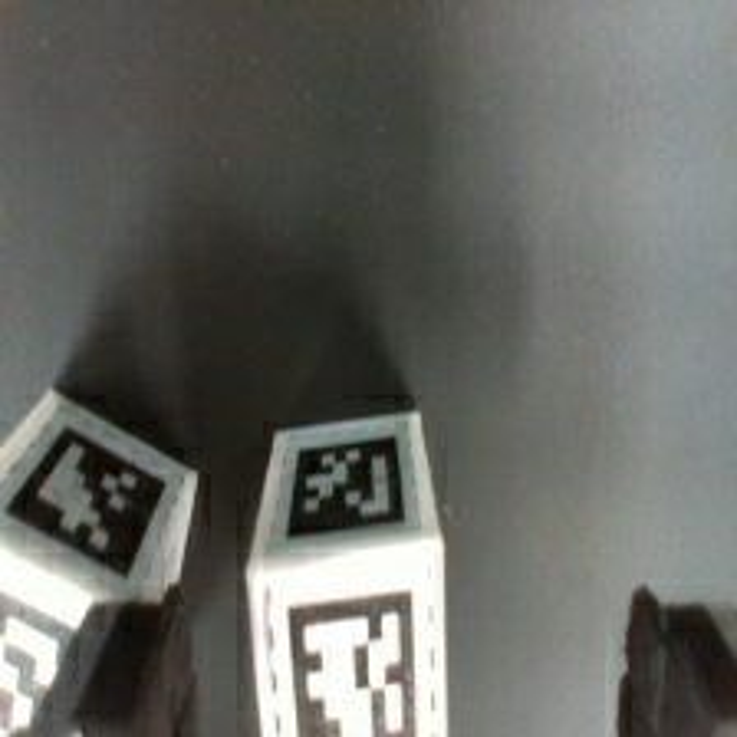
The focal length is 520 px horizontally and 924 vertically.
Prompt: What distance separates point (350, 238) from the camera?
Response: 10.3 cm.

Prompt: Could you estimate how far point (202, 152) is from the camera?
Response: 9.9 cm.

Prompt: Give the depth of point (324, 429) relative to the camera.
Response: 10.9 cm.

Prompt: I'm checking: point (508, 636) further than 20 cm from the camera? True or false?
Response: False.

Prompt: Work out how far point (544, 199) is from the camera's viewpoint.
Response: 10.3 cm.

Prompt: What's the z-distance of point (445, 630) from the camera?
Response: 12.1 cm.

